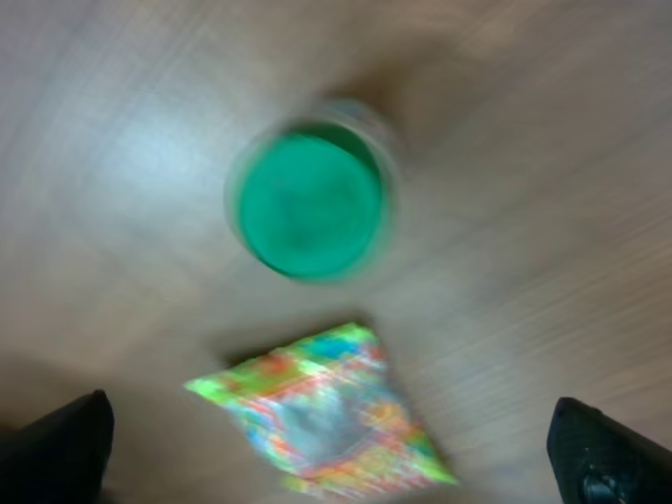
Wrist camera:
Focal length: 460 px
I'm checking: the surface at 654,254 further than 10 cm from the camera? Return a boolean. True
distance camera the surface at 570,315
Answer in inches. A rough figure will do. I'd say 11 in.
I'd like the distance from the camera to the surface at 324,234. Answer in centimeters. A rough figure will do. 19 cm.
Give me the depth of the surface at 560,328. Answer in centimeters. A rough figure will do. 29 cm or so.
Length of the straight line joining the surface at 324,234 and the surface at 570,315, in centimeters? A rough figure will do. Estimated: 19 cm.
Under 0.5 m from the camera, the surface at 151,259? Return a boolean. True
